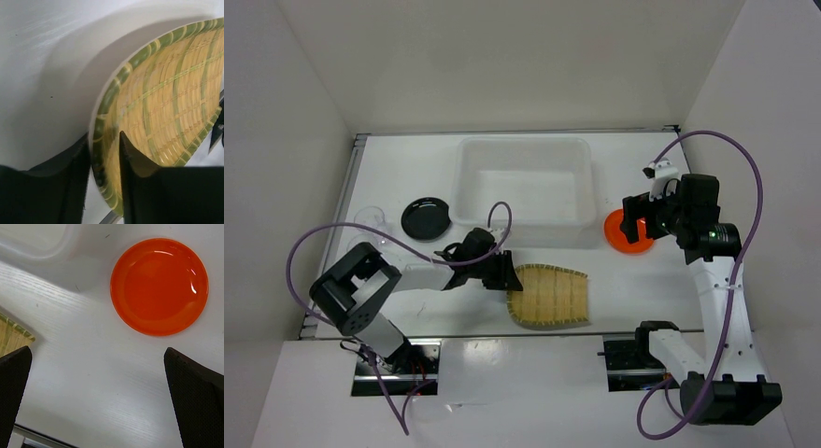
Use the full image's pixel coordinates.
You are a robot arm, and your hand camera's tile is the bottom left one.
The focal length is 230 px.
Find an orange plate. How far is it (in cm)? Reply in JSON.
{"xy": [159, 286], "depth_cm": 36.2}
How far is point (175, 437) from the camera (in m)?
0.367
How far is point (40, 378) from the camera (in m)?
0.374
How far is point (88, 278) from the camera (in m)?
0.371
